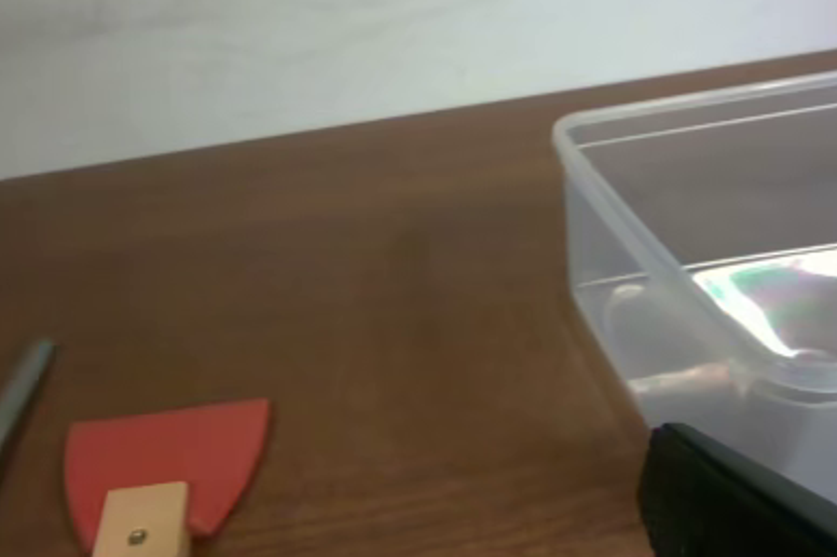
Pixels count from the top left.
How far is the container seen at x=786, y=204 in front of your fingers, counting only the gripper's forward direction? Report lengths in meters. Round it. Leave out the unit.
0.25
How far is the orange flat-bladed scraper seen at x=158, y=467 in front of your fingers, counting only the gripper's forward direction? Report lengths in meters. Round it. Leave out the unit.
0.16
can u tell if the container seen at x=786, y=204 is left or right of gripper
right
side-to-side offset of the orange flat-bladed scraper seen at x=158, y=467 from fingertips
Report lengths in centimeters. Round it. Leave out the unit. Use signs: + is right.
-7
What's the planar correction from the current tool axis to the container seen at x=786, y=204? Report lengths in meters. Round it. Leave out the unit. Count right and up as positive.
[0.24, -0.08]
